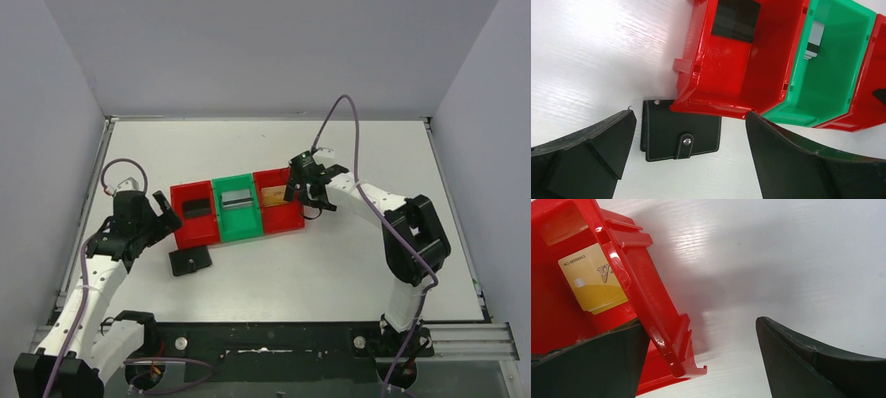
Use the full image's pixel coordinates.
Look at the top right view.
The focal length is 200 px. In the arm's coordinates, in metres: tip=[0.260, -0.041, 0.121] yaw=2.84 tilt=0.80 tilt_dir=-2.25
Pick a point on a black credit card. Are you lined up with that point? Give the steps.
Black credit card: pixel (734, 15)
Where the gripper would land if lowered straight down: (662, 91)
Offset right in the image ≈ 0.099 m
Offset up in the image ≈ 0.100 m
Image right, in the arm's axes = (cos(yaw), sin(yaw)) = (cos(2.84), sin(2.84)) = (-0.955, 0.297)
Image up, in the arm's axes = (-sin(yaw), cos(yaw)) = (-0.297, -0.955)
Move = offset right × image right + offset up × image up = 0.099 × (-0.955, 0.297) + 0.100 × (-0.297, -0.955) = (-0.124, -0.066) m
New position = tip + move = (0.260, -0.041) + (-0.124, -0.066) = (0.136, -0.107) m
Distance to move = √((-0.124)² + (-0.066)²) = 0.140 m
Lined up (within 0.02 m)? 0.140 ≥ 0.02, so no
